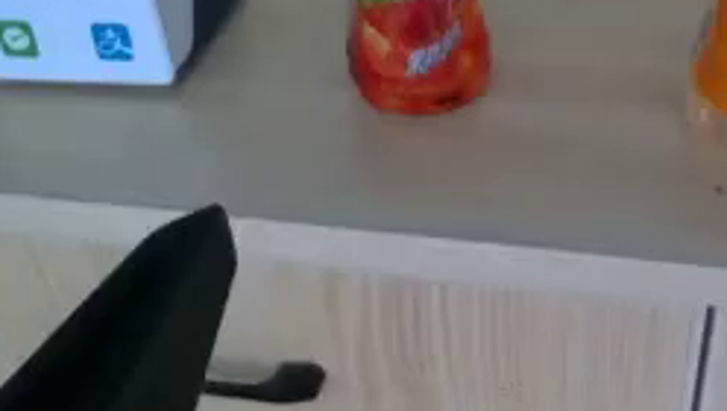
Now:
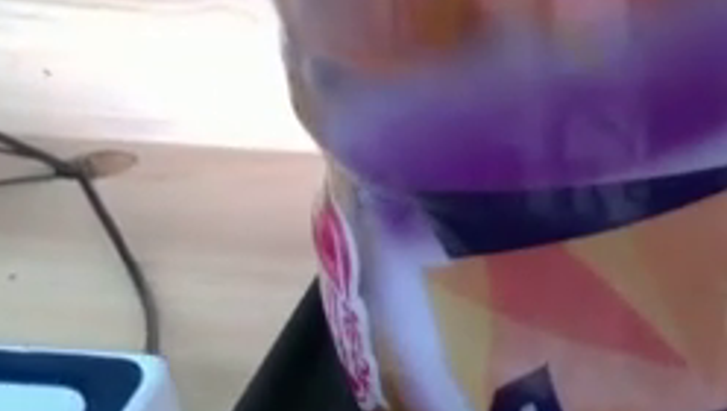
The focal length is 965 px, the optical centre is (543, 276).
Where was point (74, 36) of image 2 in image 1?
out of view
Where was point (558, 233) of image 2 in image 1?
out of view
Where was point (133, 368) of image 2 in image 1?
out of view
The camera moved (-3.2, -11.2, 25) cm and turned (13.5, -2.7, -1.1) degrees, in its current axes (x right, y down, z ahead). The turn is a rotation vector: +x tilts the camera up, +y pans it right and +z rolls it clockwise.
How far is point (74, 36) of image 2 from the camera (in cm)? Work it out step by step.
Match in image 1: out of view, so can't triangulate
Depth by eye ≈ 57.9 cm
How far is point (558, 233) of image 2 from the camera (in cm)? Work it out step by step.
Match in image 1: out of view, so can't triangulate
Depth by eye ≈ 6.6 cm
